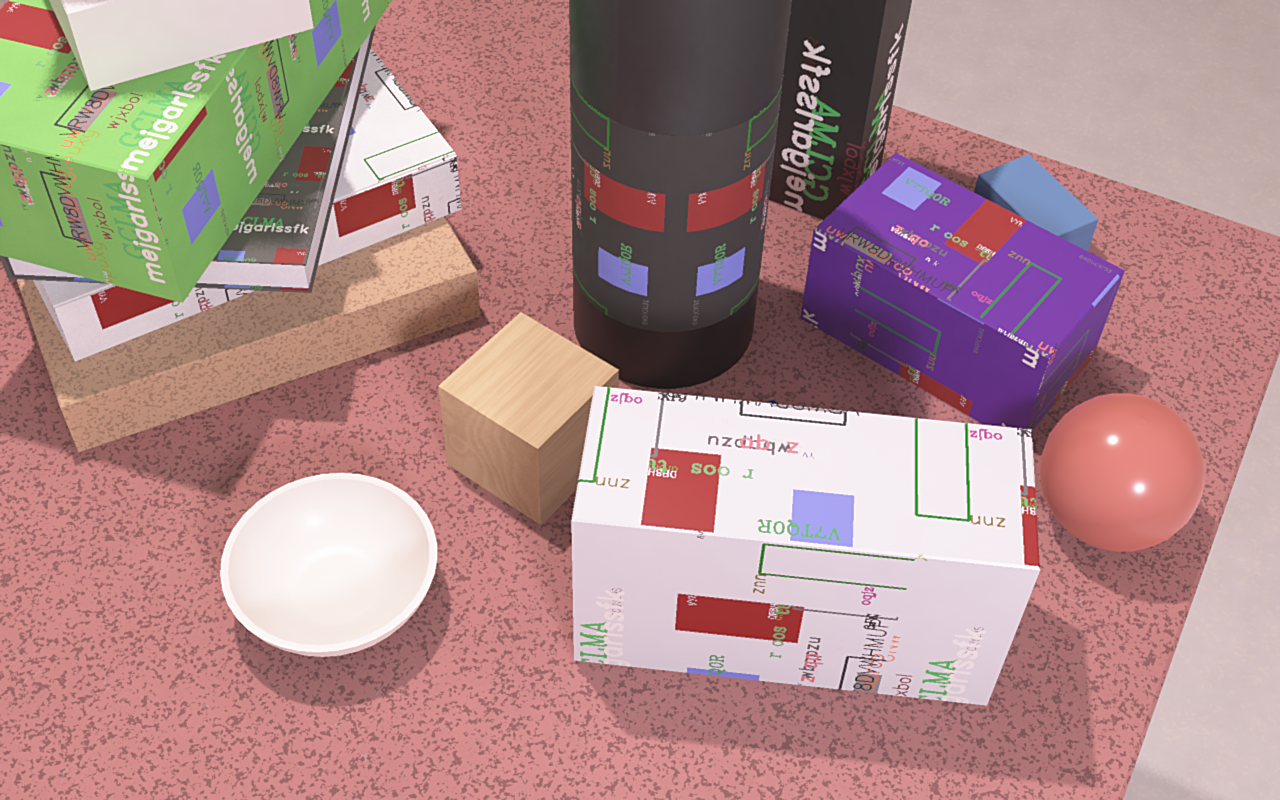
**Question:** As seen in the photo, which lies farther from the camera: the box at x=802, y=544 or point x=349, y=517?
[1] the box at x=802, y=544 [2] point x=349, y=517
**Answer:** 2

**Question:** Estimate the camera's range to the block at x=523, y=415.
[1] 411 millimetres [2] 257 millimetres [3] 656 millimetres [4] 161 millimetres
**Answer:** 3

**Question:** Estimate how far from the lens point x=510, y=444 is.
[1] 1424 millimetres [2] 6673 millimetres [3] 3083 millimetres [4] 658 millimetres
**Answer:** 4

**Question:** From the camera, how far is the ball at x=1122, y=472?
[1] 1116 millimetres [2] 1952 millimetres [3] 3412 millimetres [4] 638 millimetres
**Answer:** 4

